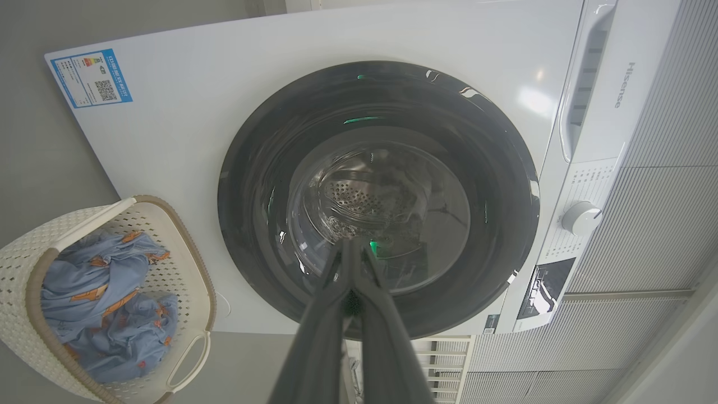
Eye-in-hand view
[request] Is the white knob small enough across to fit a 29mm opening? True or false?
[reply] False
[request] So how far away from us is the door in this picture, in millimeters?
[reply] 419
